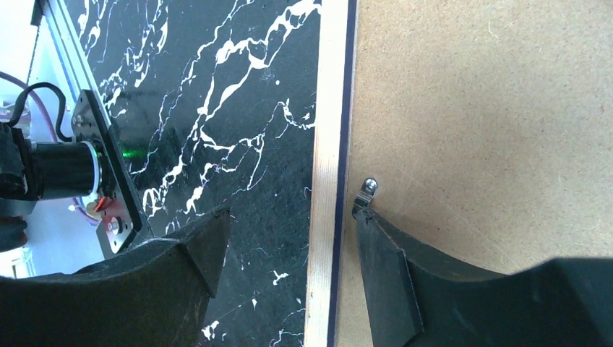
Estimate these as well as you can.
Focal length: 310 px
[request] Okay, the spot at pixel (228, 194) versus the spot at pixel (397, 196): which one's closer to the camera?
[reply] The spot at pixel (397, 196).
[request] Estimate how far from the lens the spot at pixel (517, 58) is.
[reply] 0.113 m.
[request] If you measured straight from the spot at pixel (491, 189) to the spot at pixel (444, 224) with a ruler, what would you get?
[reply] 0.024 m.
